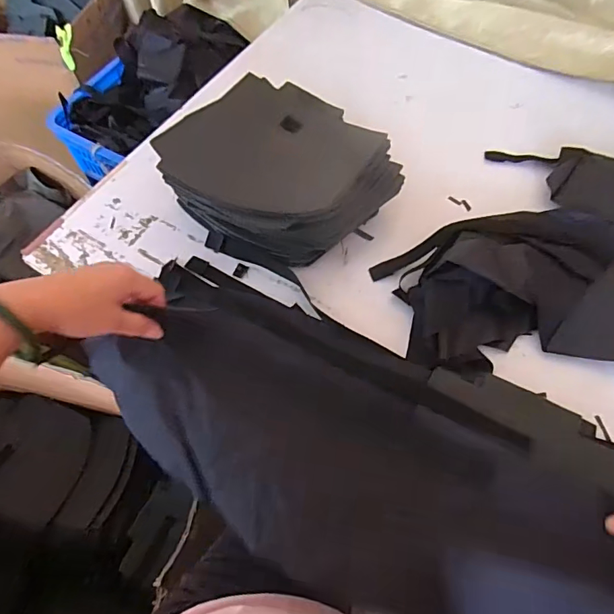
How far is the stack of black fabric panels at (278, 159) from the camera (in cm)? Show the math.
Edges: (196, 220), (342, 111)
Real size ≈ 23.5 cm
Size in the image = sqrt((342 - 196)^2 + (220 - 111)^2) = 182 px
Focal length ≈ 460 px
Depth = focal length * real size / size in the image = 460 * 23.5 / 182 = 59.4 cm
